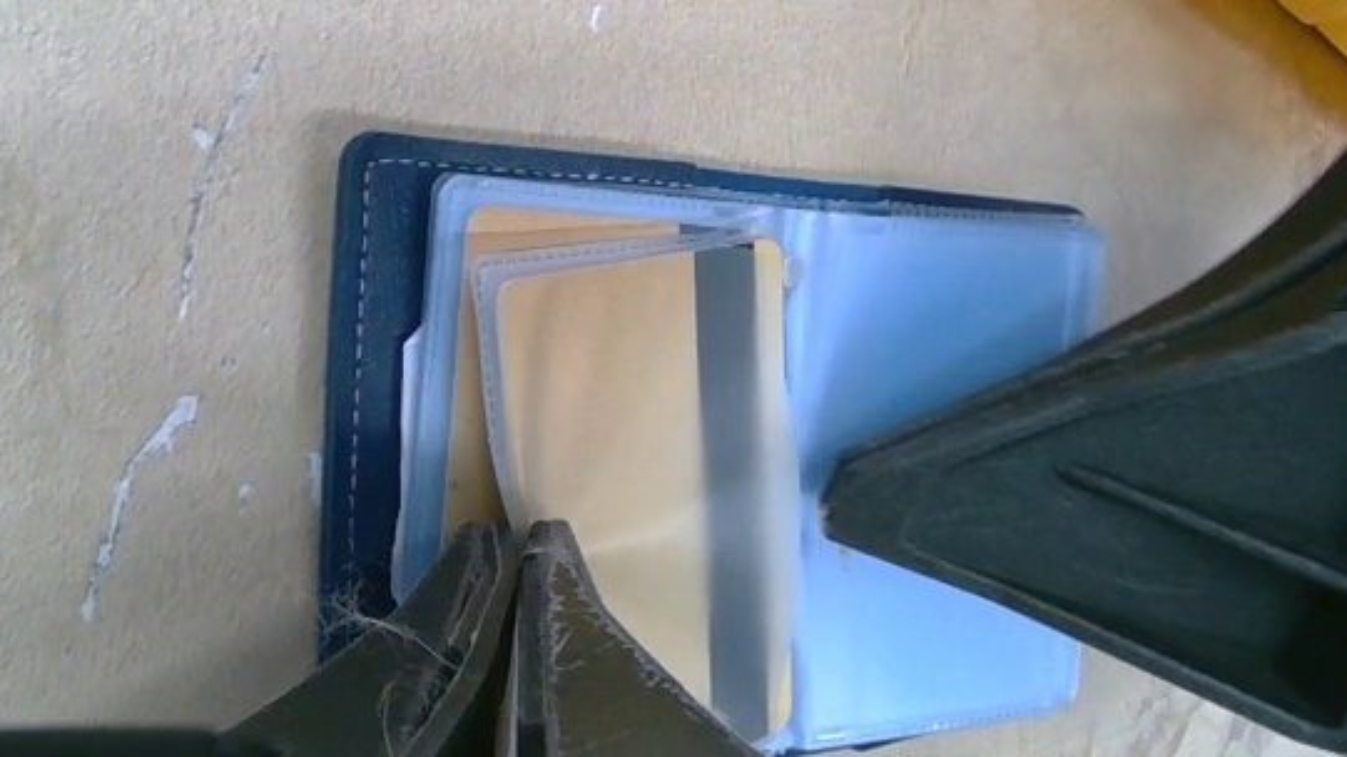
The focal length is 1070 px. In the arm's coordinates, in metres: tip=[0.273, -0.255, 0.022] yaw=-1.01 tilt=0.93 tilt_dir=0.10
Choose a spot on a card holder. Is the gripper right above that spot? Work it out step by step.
Card holder: at (364, 359)
Going straight down, the gripper lands at: (472, 533)
Error right in the image ≈ -0.018 m
Error up in the image ≈ 0.026 m
Image right, in the arm's axes = (cos(yaw), sin(yaw)) = (cos(-1.01), sin(-1.01)) = (0.532, -0.847)
Image up, in the arm's axes = (-sin(yaw), cos(yaw)) = (0.847, 0.532)
Move = error right · image right + error up · image up = -0.018 · (0.532, -0.847) + 0.026 · (0.847, 0.532) = (0.012, 0.029) m
New position = tip + move = (0.273, -0.255) + (0.012, 0.029) = (0.285, -0.226) m
Length of the move = √(0.012² + 0.029²) = 0.031 m
Lined up (within 0.02 m)? 0.031 ≥ 0.02, so no
